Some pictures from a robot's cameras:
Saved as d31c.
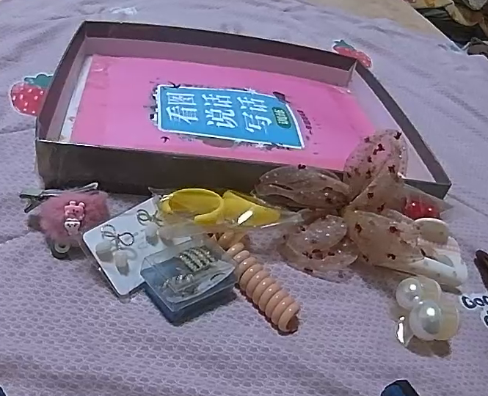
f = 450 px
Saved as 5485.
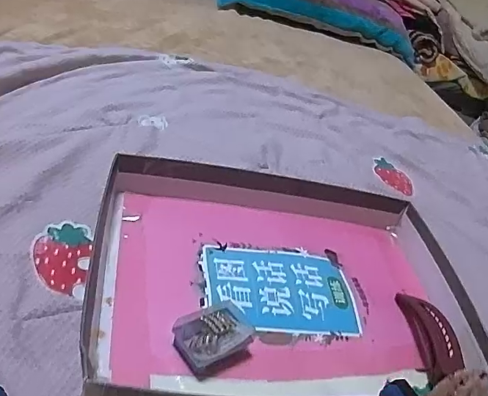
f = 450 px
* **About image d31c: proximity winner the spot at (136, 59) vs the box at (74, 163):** box at (74, 163)
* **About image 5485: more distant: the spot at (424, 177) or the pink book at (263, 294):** spot at (424, 177)
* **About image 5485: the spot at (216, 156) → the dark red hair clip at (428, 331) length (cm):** 27.6
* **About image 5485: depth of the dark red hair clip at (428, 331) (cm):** 33.1
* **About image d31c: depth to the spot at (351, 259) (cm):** 27.3
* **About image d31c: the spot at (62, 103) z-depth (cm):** 33.5
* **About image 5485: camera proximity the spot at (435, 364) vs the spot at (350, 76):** spot at (435, 364)
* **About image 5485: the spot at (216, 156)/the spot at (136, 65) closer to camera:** spot at (216, 156)
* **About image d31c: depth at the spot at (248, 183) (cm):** 29.5
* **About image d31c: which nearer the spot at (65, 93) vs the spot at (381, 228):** spot at (381, 228)
